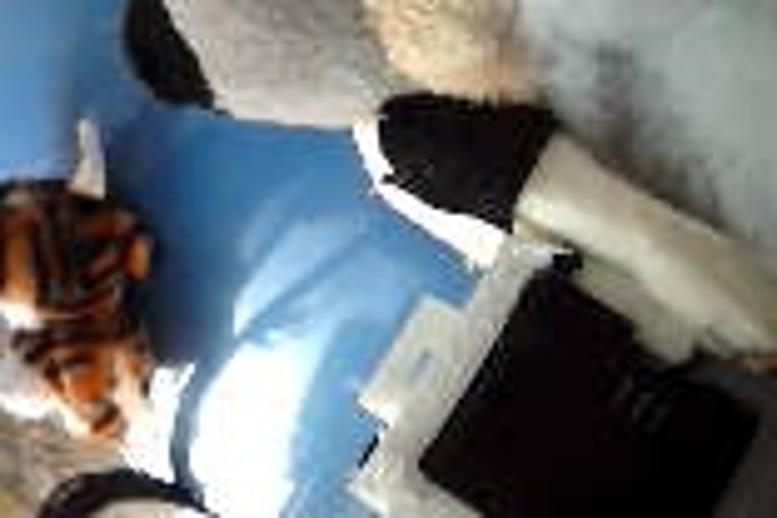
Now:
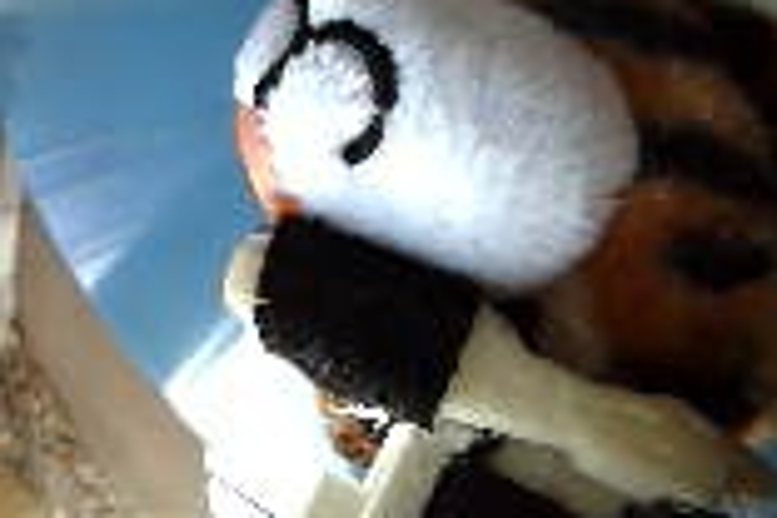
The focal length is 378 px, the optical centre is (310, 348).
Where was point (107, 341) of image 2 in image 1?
hidden
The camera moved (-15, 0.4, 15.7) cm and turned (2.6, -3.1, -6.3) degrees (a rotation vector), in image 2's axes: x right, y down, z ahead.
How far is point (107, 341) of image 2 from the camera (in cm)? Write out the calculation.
Same point in image 1: hidden, so can't triangulate
Depth by eye ≈ 183.2 cm
